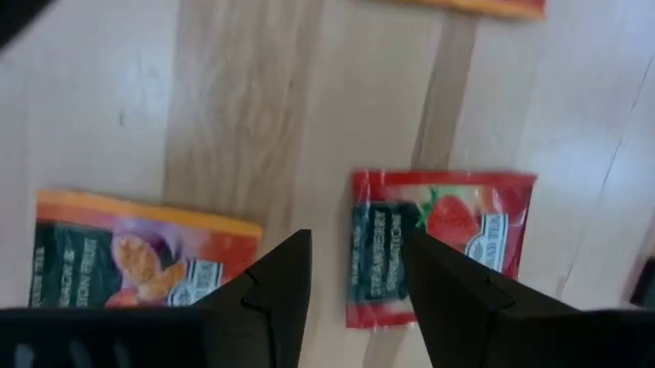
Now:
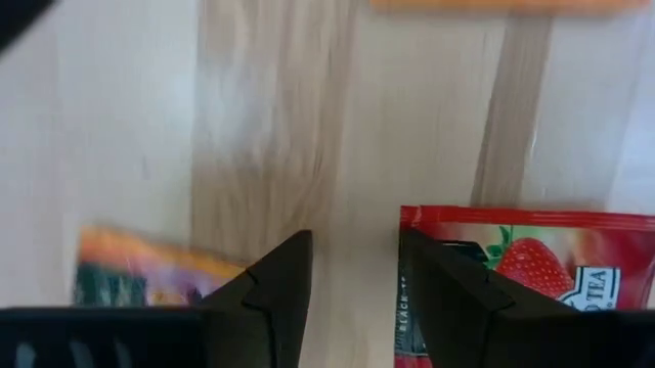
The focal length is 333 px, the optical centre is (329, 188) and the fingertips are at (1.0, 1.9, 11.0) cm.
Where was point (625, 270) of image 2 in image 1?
[511, 215]
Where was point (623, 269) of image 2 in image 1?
[510, 214]
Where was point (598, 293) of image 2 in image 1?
[495, 233]
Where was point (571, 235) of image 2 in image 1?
[478, 191]
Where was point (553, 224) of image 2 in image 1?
[467, 184]
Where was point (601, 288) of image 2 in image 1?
[497, 229]
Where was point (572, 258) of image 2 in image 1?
[478, 208]
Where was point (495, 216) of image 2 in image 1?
[426, 179]
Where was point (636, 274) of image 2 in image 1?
[517, 217]
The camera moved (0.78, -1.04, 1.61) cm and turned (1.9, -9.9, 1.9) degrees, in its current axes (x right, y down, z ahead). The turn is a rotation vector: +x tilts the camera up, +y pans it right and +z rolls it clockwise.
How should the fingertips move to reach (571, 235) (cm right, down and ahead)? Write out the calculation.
Match in image 1: (478, 191)
Lens distortion: small
Without the rotation = (478, 191) rotated by (-1.9, 9.9, -1.9) degrees = (554, 196)
Shift in y = 196 - 235 = -39 px
Pixels from centre = 196 - 188 = 8 px
Depth = (focal length * move down - pixels from centre * move ahead) / shift = (333 * (-1.04) - 8 * 1.61) / (-39) = (-346.32 - 12.88) / (-39) = -359.2 / (-39) = 9.2 cm
Right of the camera = (x - centre x) * depth / focal length = (571 - 329) * 9.2 / 333 = 6.7 cm
Down from the camera = (y - centre y) * depth / focal length = (235 - 188) * 9.2 / 333 = 1.3 cm
From the fingertips = (right, down, depth) - fingertips = (6.7, 1.3, 9.2) - (1.0, 1.9, 11.0) = (5.7, -0.6, -1.8) cm
Between the fingers? no
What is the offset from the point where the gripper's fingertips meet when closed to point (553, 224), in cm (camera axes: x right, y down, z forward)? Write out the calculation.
Match in image 1: (467, 184)
Lens distortion: small
Without the rotation = (467, 184) rotated by (-1.9, 9.9, -1.9) degrees = (540, 189)
Shift in y = 189 - 224 = -35 px
Pixels from centre = 189 - 188 = 1 px
Depth = (focal length * move down - pixels from centre * move ahead) / shift = (333 * (-1.04) - 1 * 1.61) / (-35) = (-346.32 - 1.61) / (-35) = -347.93 / (-35) = 9.9 cm
Right of the camera = (x - centre x) * depth / focal length = (553 - 329) * 9.9 / 333 = 6.7 cm
Down from the camera = (y - centre y) * depth / focal length = (224 - 188) * 9.9 / 333 = 1.1 cm
From the fingertips = (right, down, depth) - fingertips = (6.7, 1.1, 9.9) - (1.0, 1.9, 11.0) = (5.7, -0.8, -1.1) cm
Between the fingers? no
